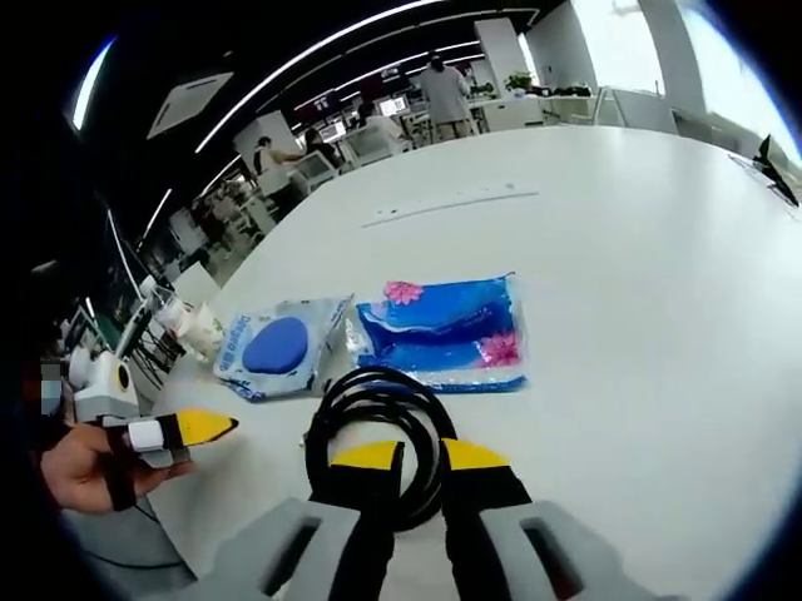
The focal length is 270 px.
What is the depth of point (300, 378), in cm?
22.3
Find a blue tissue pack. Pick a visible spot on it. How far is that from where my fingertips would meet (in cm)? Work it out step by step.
Where the fingertips would meet: pixel (435, 422), depth ≈ 12.8 cm
Blue tissue pack: pixel (453, 334), depth ≈ 19.3 cm
Ahead = object depth - fingertip depth = 19.3 - 12.8 = 6.5 cm
Right of the fingertips ≈ 1.7 cm
Down from the fingertips ≈ -4.0 cm
Distance = sqrt(ahead^2 + right^2 + down^2) = sqrt(6.5^2 + 1.7^2 + (-4.0)^2) = 7.8 cm
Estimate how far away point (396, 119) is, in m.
2.405
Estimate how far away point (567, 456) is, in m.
0.119
